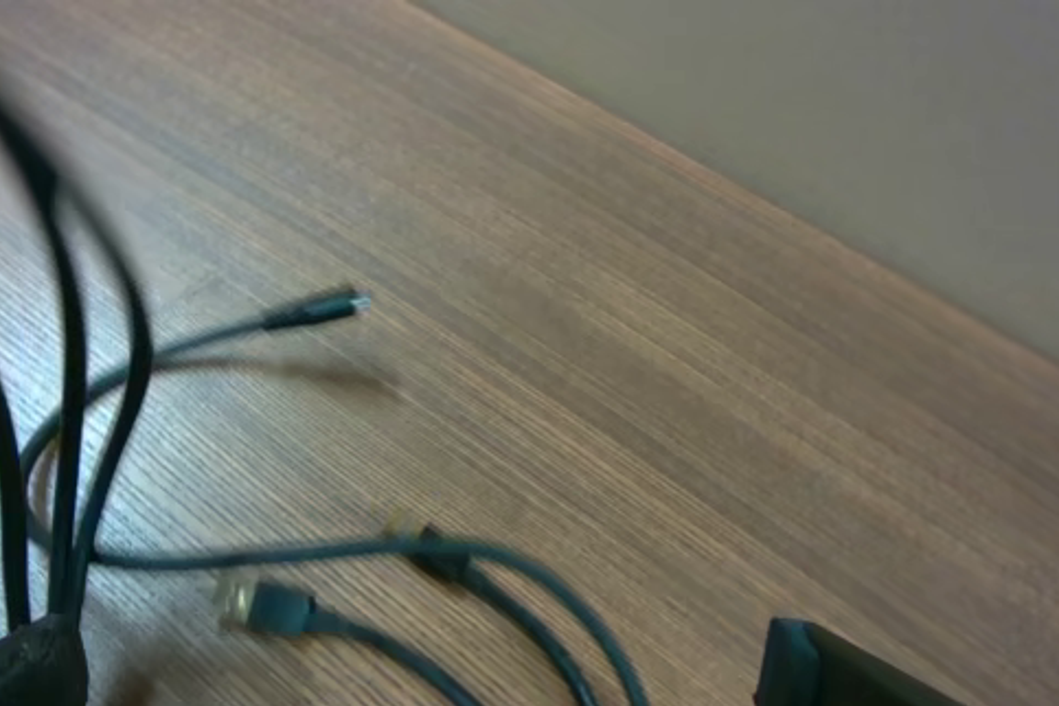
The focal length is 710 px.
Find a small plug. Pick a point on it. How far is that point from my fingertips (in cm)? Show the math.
Where the fingertips would meet: at (431, 654), depth ~ 9.5 cm
Small plug: at (332, 305), depth ~ 31.1 cm
Forward = object depth - fingertip depth = 31.1 - 9.5 = 21.6 cm
Right of the fingertips ~ -4.4 cm
Down from the fingertips ~ -7.3 cm
Total distance = sqrt(forward**2 + right**2 + down**2) = sqrt(21.6**2 + (-4.4)**2 + (-7.3)**2) = 23.2 cm
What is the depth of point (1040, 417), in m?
0.362
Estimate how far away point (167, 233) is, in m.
0.329
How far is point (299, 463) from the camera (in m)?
0.271
